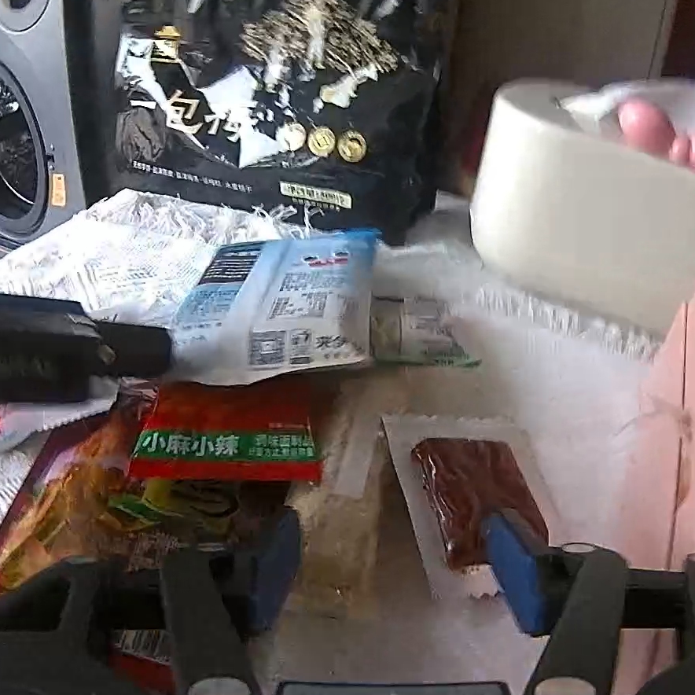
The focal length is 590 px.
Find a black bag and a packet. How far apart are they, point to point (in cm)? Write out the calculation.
Black bag: at (260, 86), depth ~ 31.5 cm
Packet: at (269, 307), depth ~ 22.0 cm
Difference in the image plane ~ 15.3 cm
Depth difference = 31.5 - 22.0 = 9.5 cm
Distance = sqrt(difference in the image plane**2 + depth difference**2) = sqrt(15.3**2 + 9.5**2) = 18.0 cm
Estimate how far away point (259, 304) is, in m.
0.222
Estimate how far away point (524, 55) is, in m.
0.710
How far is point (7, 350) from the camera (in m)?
0.117
